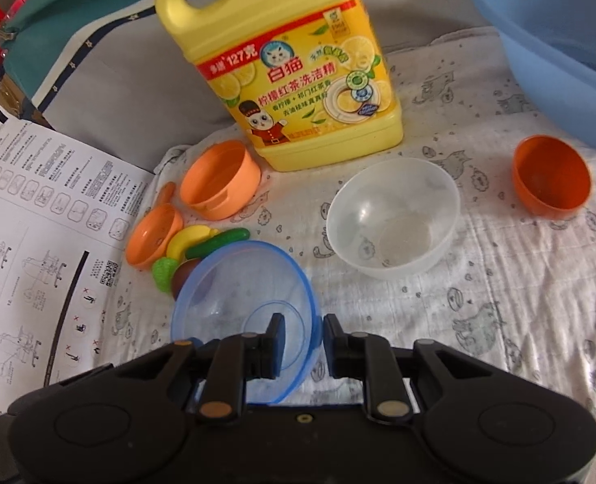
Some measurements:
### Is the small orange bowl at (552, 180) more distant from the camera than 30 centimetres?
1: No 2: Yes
1

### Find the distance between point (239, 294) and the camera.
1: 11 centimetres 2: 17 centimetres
2

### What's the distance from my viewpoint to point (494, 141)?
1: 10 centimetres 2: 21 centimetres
2

